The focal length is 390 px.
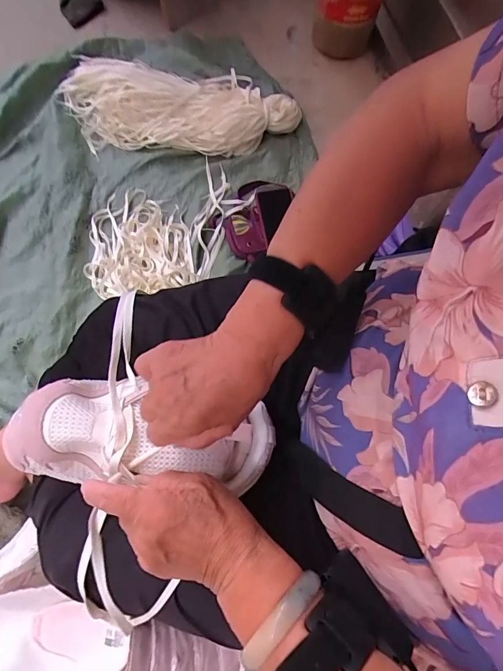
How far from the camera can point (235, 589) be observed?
0.250m

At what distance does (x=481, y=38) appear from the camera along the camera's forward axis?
9.18 inches

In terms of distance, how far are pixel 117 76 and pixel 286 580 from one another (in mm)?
1058

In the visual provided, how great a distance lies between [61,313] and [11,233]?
0.235 meters

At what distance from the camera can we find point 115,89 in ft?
2.888

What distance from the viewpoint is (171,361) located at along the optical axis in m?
0.280

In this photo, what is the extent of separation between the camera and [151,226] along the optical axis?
2.744 feet

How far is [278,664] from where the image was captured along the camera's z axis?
0.222 meters

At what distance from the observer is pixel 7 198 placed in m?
0.837

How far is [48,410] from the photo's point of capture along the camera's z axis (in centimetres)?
32.2

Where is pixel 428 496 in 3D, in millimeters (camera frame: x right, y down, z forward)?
(94, 85, 207)

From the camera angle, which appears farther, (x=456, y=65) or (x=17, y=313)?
(x=17, y=313)

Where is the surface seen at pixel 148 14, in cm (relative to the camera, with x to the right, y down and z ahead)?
(-27.2, -85.1, 103.1)

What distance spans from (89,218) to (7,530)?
1.971 feet

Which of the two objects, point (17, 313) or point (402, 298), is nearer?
point (402, 298)

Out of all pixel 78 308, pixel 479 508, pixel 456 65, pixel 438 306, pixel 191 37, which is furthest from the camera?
pixel 191 37

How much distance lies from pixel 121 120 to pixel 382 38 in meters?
0.780

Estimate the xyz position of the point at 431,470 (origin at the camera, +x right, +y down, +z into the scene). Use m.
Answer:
(0.095, 0.071, 0.204)

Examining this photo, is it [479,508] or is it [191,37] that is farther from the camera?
[191,37]

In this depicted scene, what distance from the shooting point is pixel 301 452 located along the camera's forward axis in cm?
36.9

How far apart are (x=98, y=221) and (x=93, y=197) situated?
2.54 inches

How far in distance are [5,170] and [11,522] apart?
724mm

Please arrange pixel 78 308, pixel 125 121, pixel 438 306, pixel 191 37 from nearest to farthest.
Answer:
pixel 438 306
pixel 78 308
pixel 125 121
pixel 191 37
